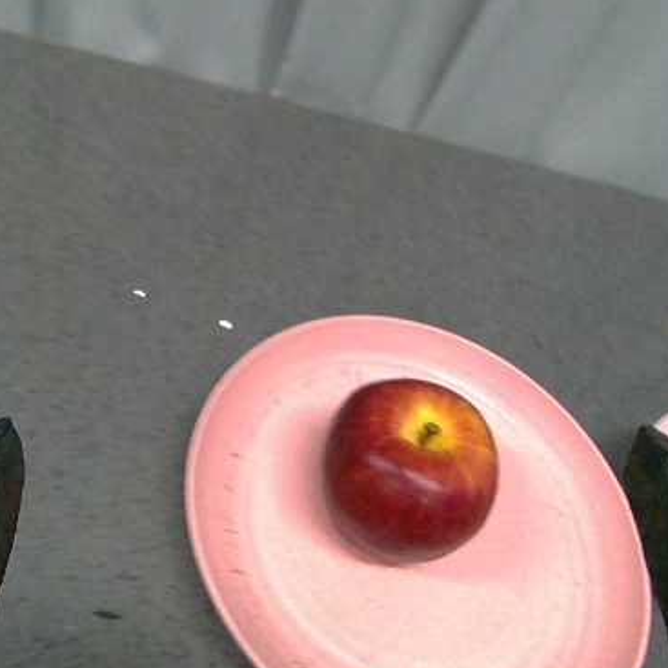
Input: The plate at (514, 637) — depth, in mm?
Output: 333 mm
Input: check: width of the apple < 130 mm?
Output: yes
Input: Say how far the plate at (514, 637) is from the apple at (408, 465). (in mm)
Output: 110 mm
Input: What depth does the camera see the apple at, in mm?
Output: 298 mm
